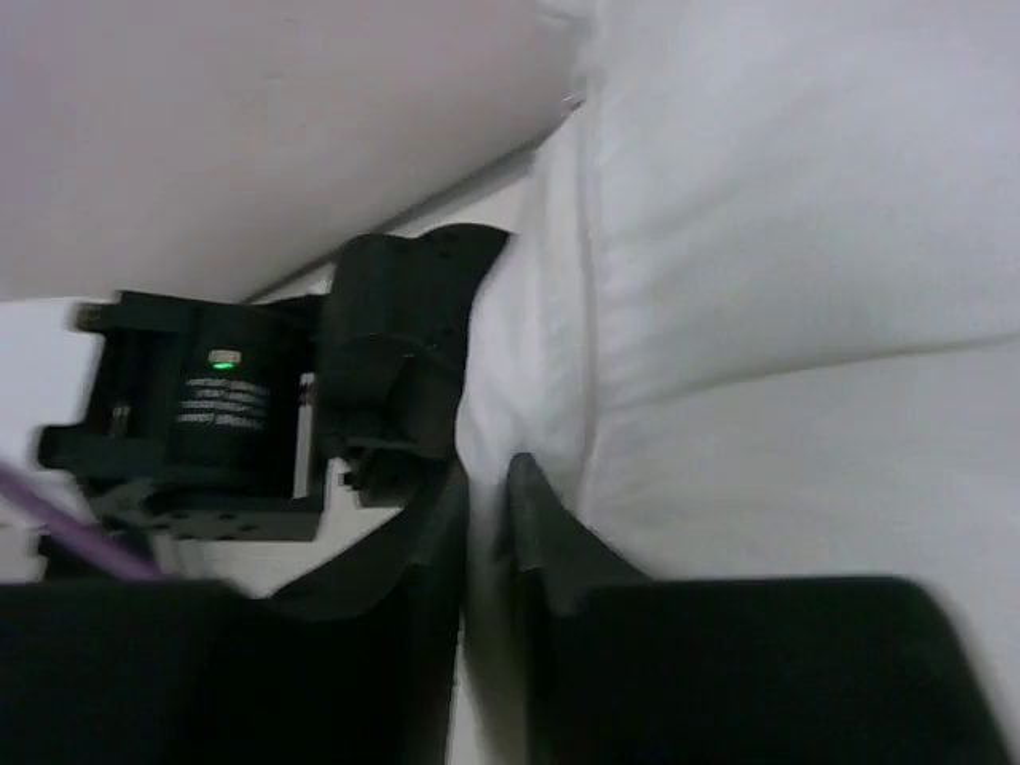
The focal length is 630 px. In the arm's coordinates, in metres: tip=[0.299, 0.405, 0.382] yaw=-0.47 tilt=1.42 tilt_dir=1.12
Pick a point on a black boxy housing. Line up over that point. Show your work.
Black boxy housing: at (200, 415)
Spot straight below the gripper: (491, 468)
Gap right in the image ~ -0.096 m
Gap up in the image ~ 0.034 m
Image right, in the arm's axes = (cos(yaw), sin(yaw)) = (cos(-0.47), sin(-0.47)) = (0.892, -0.453)
Image up, in the arm's axes = (-sin(yaw), cos(yaw)) = (0.453, 0.892)
Move = gap right * image right + gap up * image up = -0.096 * (0.892, -0.453) + 0.034 * (0.453, 0.892) = (-0.070, 0.074) m
New position = tip + move = (0.299, 0.405) + (-0.070, 0.074) = (0.229, 0.479) m
Length of the move = sqrt((-0.070)**2 + 0.074**2) = 0.102 m
Lined up before moving (within 0.02 m)? 0.102 >= 0.02, so no
